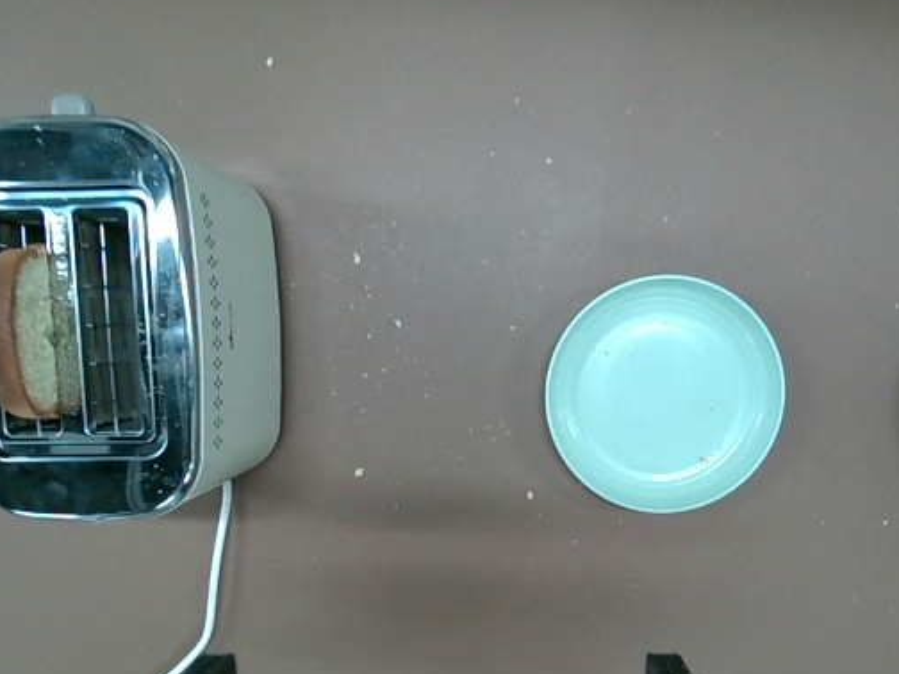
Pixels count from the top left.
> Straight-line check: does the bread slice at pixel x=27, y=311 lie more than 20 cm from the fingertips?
Yes
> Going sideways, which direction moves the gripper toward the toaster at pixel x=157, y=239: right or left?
Left
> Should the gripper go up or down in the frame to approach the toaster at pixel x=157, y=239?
Up
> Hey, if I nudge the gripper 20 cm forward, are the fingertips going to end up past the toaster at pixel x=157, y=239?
No
